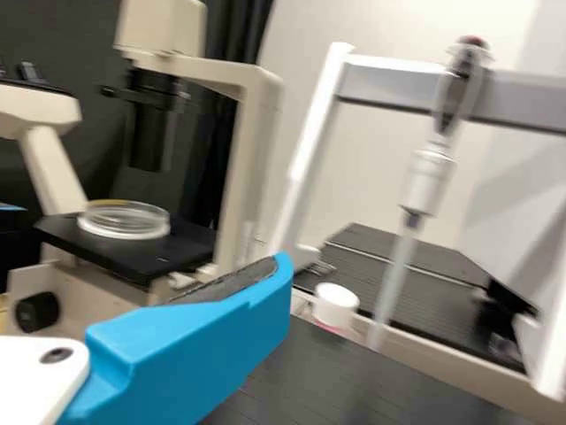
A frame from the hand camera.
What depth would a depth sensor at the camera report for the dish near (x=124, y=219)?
Roughly 47.8 cm from the viewpoint.
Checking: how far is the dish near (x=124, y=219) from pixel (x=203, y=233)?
They're about 9.9 cm apart.
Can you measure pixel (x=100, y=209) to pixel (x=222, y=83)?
About 22.6 cm apart.
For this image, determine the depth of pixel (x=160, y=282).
Around 39.2 cm.
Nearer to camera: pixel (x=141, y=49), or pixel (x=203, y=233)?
Pixel (x=141, y=49).
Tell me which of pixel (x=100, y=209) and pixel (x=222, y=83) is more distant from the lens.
Pixel (x=100, y=209) is further.
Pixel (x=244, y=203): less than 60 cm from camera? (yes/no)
Yes.
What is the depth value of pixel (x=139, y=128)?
Its depth is about 43.3 cm.
